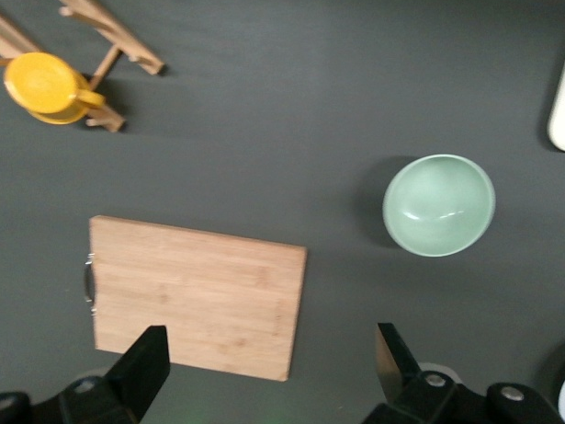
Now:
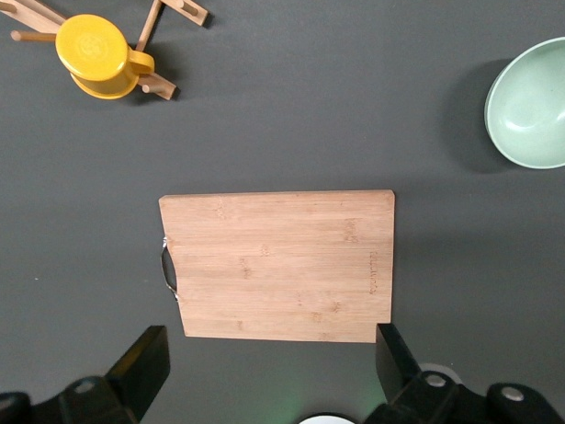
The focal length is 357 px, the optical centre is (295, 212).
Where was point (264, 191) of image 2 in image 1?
[191, 228]
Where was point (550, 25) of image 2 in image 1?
[448, 138]
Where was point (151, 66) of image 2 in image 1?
[99, 103]
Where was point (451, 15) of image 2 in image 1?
[372, 112]
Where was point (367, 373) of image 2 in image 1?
[263, 406]
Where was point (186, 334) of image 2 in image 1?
[97, 347]
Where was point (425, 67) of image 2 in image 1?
[346, 150]
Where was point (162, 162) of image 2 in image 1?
[100, 184]
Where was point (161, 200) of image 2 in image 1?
[92, 219]
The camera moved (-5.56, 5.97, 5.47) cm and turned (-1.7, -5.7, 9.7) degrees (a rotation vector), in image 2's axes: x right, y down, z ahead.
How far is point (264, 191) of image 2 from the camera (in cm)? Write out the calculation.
Match in image 1: (191, 228)
Lens distortion: small
Corrected for the turn = (191, 228) rotated by (1.7, 5.7, -9.7) degrees = (232, 231)
Shift in y = 231 − 191 = 40 px
Pixels from centre = 231 − 212 = 19 px
Depth = (focal length × move down − pixels from centre × move ahead) ÷ shift = (357 × 5.97 − 19 × 5.47) ÷ 40 = (2131.29 − 103.93) ÷ 40 = 2027.36 ÷ 40 = 50.7 cm
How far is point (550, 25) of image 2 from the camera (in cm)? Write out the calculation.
Match in image 1: (448, 138)
Lens distortion: small
Corrected for the turn = (448, 138) rotated by (1.7, 5.7, -9.7) degrees = (477, 94)
Shift in x = 477 − 550 = -73 px
Pixels from centre = 477 − 295 = 182 px
Depth = (focal length × move right − pixels from centre × move ahead) ÷ shift = (357 × (-5.56) − 182 × 5.47) ÷ (-73) = (-1984.92 − 995.54) ÷ (-73) = -2980.46 ÷ (-73) = 40.8 cm
